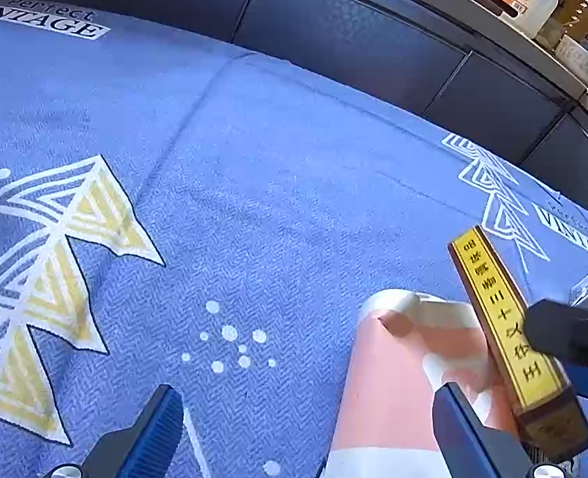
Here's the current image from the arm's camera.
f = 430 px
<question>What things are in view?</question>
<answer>Patterned cloth, pink-and-white object, narrow yellow box, gripper fingers, dark tiles</answer>
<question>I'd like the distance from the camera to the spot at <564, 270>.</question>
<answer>about 0.340 meters</answer>
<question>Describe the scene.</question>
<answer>A blue cloth with white and yellow geometric patterns covers most of the view, with dark tiles behind it. A pink and white object and a narrow yellow box with Chinese characters are at the lower right. Dark gripper fingers show at the bottom edge.</answer>
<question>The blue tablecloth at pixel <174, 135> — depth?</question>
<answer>about 0.239 meters</answer>
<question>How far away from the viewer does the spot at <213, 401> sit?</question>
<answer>about 0.148 meters</answer>
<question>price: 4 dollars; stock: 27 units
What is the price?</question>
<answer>4 dollars</answer>
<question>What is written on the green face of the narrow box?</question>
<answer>The face with writing is yellow, not green, and it has dark Chinese characters on it.</answer>
